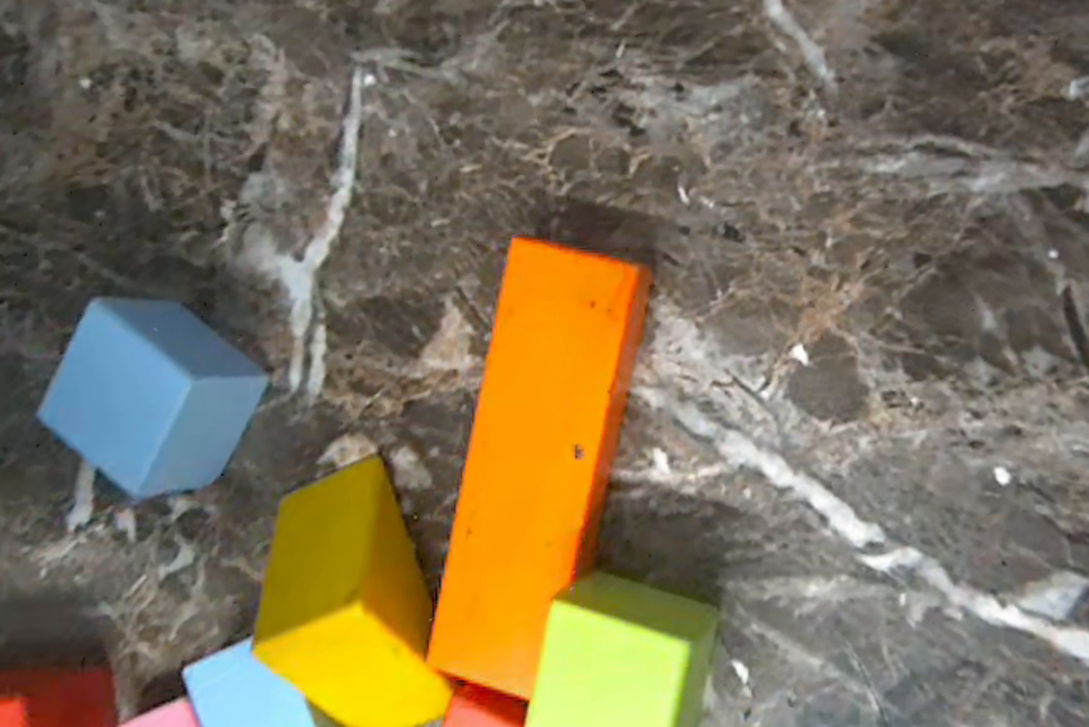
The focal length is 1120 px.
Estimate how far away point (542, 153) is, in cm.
24.5
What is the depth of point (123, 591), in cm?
27.9
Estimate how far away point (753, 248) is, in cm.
23.4
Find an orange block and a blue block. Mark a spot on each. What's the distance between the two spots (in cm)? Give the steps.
Orange block: at (572, 300), depth ≈ 23.0 cm
Blue block: at (152, 398), depth ≈ 23.9 cm
Difference across the image ≈ 9.2 cm
Depth difference = 23.9 − 23.0 = 0.9 cm
Distance = √(difference across the image² + depth difference²) = √(9.2² + 0.9²) = 9.2 cm
